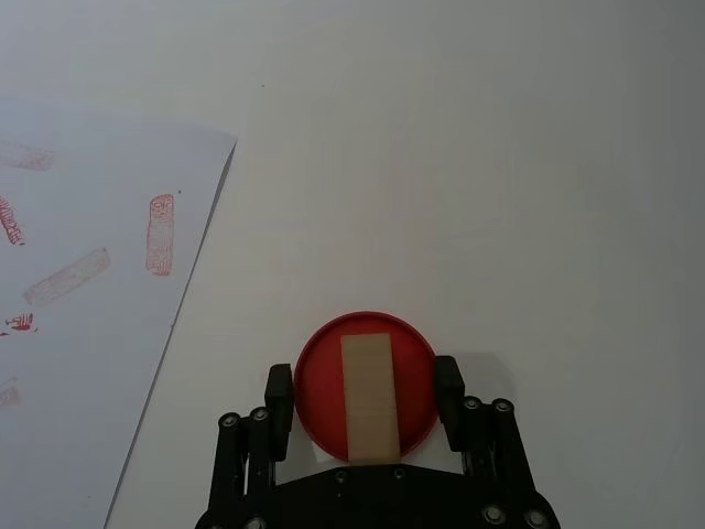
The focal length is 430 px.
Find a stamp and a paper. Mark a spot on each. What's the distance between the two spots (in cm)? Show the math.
Stamp: at (69, 278), depth ≈ 21.9 cm
Paper: at (106, 197), depth ≈ 23.2 cm
Difference in the image plane ≈ 4.5 cm
Depth difference = 23.2 - 21.9 = 1.3 cm
Distance = sqrt(difference in the image plane^2 + depth difference^2) = sqrt(4.5^2 + 1.3^2) = 4.7 cm
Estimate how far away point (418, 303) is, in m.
0.222
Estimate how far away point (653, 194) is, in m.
0.242
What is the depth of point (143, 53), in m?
0.261
